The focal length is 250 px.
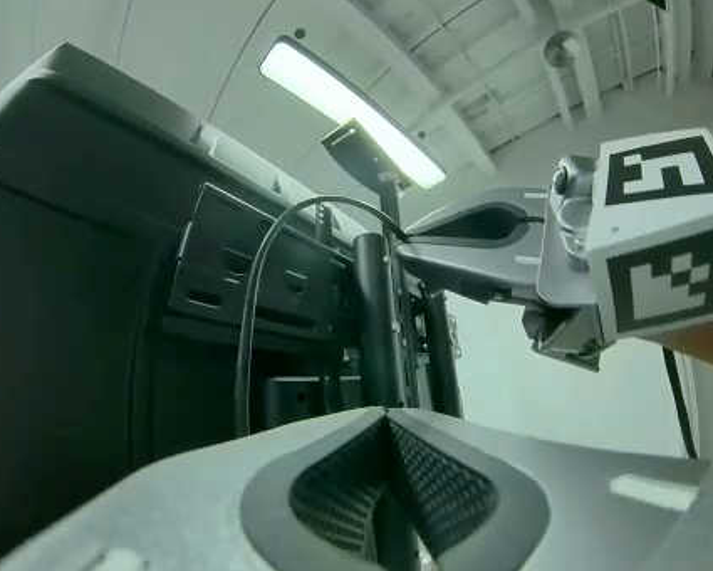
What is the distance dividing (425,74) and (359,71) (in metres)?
0.378

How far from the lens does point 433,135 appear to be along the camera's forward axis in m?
1.569

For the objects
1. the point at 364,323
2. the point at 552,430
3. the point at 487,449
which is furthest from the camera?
the point at 552,430

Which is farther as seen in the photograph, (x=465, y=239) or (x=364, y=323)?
(x=364, y=323)

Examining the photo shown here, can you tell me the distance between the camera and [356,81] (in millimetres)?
1231

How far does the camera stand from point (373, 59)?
110.4cm

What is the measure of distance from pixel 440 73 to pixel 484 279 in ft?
5.374

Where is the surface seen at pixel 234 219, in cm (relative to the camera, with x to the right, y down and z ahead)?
(-11.2, -6.0, 21.6)

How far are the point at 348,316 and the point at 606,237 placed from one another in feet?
0.864

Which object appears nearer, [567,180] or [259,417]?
[567,180]

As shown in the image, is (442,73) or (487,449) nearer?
(487,449)

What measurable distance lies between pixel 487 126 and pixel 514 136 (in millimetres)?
245

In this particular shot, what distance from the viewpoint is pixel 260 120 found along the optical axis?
1.432 meters

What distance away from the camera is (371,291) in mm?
303

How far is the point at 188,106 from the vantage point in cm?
125.1

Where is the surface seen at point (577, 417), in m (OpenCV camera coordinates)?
(1.116, 0.682, 0.921)

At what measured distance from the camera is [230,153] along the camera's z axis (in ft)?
1.161

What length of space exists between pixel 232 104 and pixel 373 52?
896 millimetres

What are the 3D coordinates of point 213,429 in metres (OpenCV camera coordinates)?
(-0.135, 0.133, 0.203)

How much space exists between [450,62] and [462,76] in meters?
0.110

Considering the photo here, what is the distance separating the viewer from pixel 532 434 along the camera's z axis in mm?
1072

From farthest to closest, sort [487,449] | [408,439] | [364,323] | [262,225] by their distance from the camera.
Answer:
[364,323], [262,225], [408,439], [487,449]

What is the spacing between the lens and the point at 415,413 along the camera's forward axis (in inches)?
3.89
